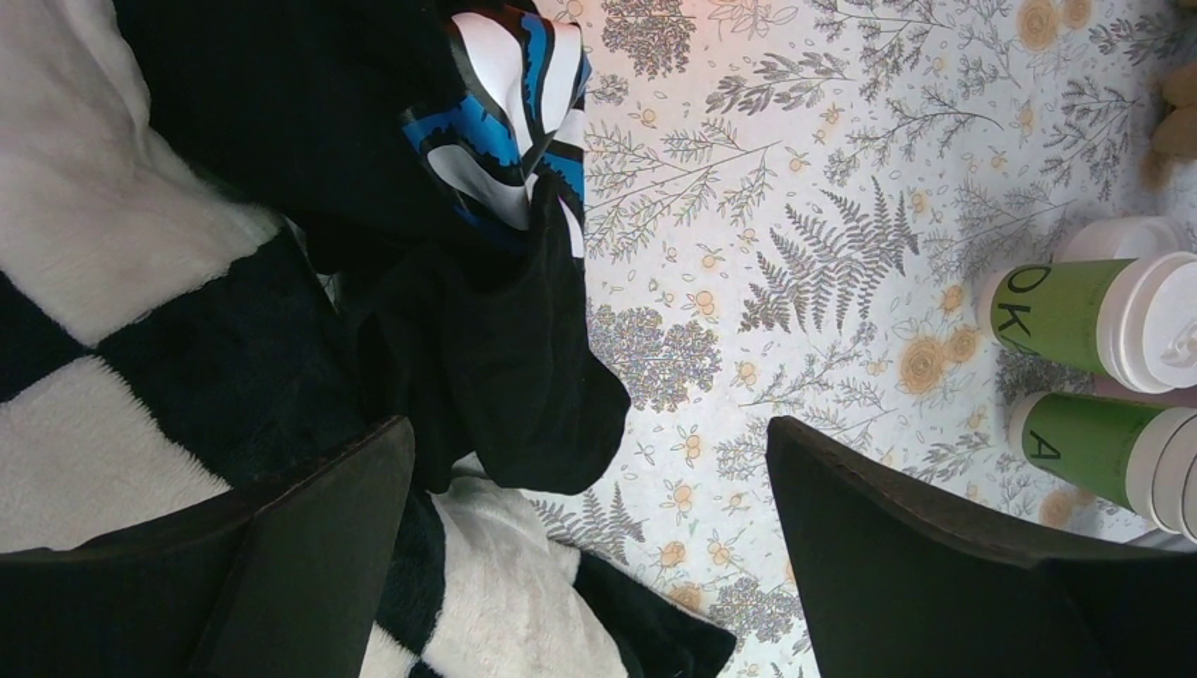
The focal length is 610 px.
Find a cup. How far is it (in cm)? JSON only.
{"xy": [1090, 438], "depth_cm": 43.5}
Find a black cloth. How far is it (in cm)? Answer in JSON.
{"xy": [297, 84], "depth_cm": 22.8}
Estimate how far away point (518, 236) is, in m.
0.273
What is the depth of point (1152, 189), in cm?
50.8
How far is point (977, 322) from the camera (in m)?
0.471
